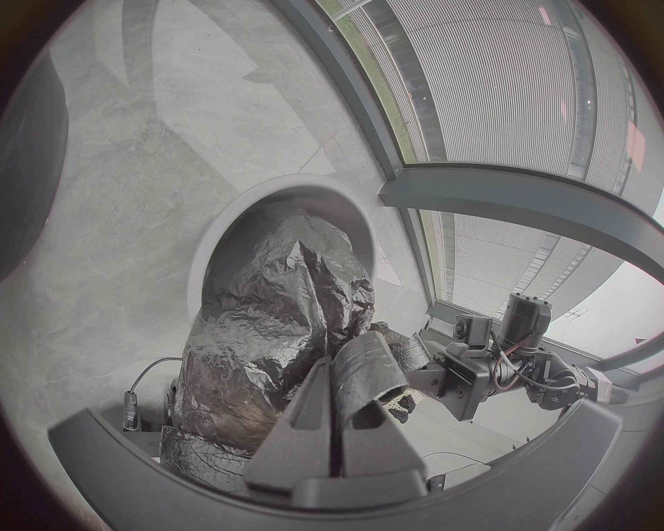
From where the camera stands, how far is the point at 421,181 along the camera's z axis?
521mm

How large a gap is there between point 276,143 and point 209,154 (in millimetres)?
142

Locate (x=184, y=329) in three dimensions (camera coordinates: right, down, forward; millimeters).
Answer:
(-302, 129, 290)

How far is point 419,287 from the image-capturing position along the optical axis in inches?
49.83

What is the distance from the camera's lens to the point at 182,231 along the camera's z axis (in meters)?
0.255

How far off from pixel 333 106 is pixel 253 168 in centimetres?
29.5

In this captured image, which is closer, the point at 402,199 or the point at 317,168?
the point at 317,168

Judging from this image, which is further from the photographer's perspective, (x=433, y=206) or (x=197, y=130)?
(x=433, y=206)

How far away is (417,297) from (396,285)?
498 mm

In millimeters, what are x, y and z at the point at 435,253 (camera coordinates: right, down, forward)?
(660, -88, 1048)

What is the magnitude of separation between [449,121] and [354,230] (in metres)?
0.523

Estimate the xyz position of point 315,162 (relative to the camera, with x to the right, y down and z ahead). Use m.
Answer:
(-0.041, -0.260, 0.405)

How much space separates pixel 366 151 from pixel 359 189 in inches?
5.17

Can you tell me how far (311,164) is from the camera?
1.302 ft

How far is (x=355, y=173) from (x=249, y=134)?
325 mm

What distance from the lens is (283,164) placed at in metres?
0.352

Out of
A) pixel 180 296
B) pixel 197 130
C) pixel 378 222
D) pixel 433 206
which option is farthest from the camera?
pixel 378 222

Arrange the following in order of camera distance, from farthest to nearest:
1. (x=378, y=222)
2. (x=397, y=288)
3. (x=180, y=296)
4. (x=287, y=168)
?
(x=397, y=288) > (x=378, y=222) > (x=287, y=168) > (x=180, y=296)

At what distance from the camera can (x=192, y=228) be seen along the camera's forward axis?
26.7cm

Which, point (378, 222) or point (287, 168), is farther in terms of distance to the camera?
point (378, 222)

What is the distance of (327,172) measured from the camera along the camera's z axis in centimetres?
43.7

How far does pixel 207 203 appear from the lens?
274mm

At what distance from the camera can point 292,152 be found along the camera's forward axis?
35.6cm
